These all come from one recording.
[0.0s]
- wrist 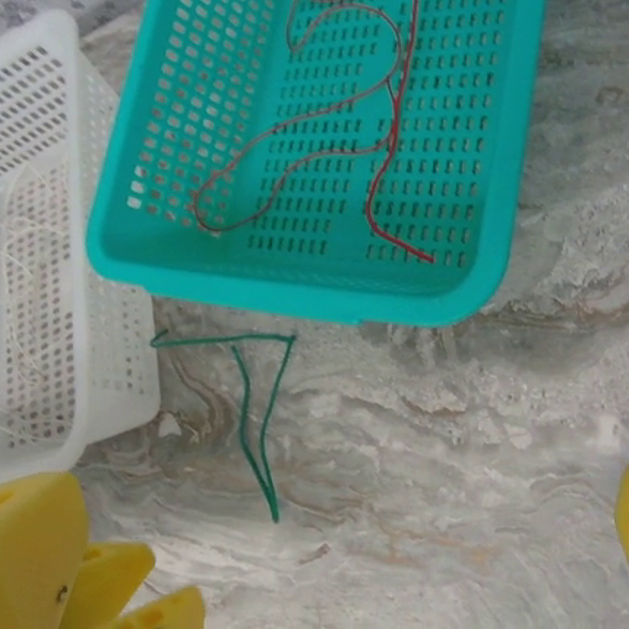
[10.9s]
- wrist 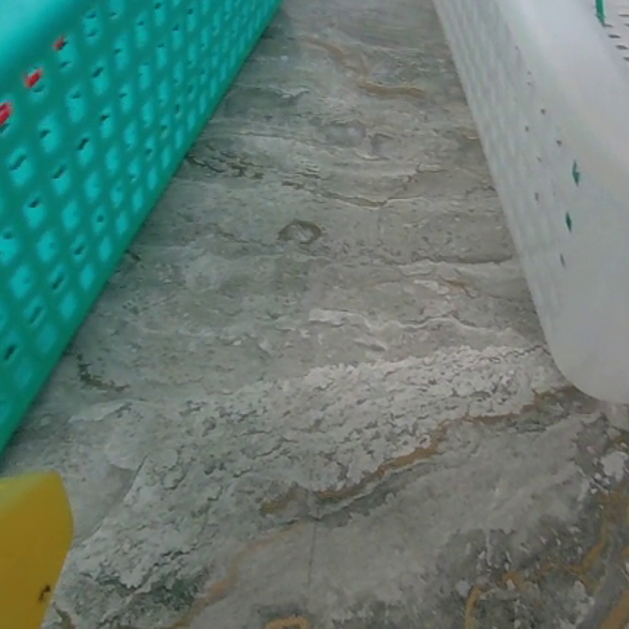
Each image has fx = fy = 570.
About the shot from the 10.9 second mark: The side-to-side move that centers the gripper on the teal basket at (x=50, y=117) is 62 mm to the left.
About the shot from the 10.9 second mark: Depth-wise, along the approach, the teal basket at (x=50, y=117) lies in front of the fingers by 51 mm.
